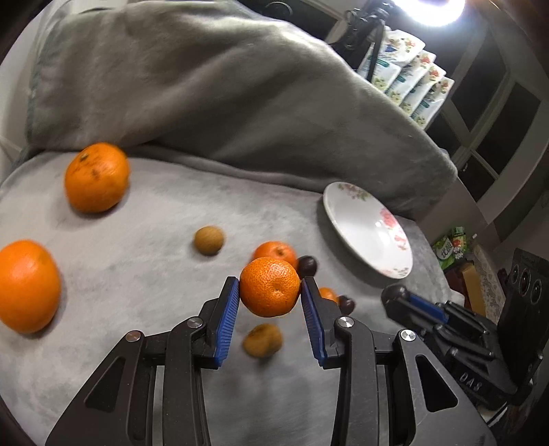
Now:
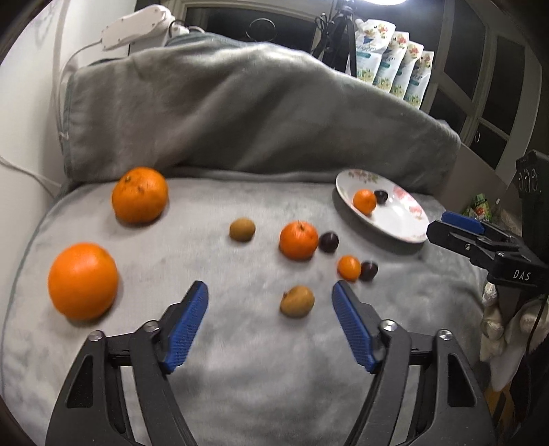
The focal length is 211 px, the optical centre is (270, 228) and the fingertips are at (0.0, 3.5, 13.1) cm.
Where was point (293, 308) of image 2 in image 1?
[258, 350]
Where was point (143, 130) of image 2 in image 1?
[115, 96]
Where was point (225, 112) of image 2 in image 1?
[216, 90]
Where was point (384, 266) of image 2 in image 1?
[361, 300]
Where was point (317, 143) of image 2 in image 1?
[313, 146]
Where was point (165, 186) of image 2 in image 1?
[126, 170]
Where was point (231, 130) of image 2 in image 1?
[218, 113]
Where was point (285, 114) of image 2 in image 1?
[285, 106]
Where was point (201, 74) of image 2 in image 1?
[199, 39]
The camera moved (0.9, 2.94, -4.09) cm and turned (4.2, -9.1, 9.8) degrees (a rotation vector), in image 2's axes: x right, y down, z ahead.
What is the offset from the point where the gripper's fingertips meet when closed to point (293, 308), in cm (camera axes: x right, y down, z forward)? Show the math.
In image 1: (258, 350)
Lens distortion: too large to triangulate
Depth ~ 16.5 cm
Right of the camera ~ 1.9 cm
Down from the camera ~ 6.6 cm
From the fingertips = (right, down, depth) - fingertips = (1.9, 6.6, 16.5) - (0.0, 3.5, 13.1) = (1.9, 3.1, 3.4) cm
If I closed now, would that point be between the fingertips? no
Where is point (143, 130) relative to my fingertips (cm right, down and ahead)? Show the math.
In image 1: (115, 96)
Lens distortion: too large to triangulate
Depth ~ 22.9 cm
Right of the camera ~ -17.5 cm
Down from the camera ~ -13.4 cm
From the fingertips = (right, down, depth) - fingertips = (-17.5, -13.4, 22.9) - (0.0, 3.5, 13.1) = (-17.5, -16.9, 9.8) cm
If I closed now, would that point be between the fingertips? no
